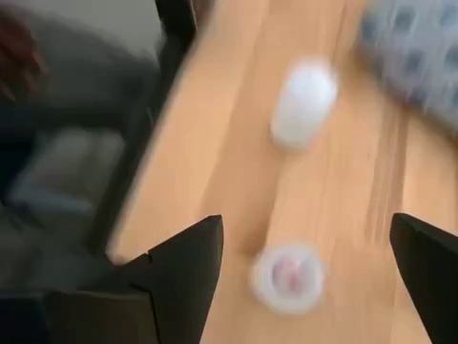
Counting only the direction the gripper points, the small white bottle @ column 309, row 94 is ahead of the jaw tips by 0.090m.
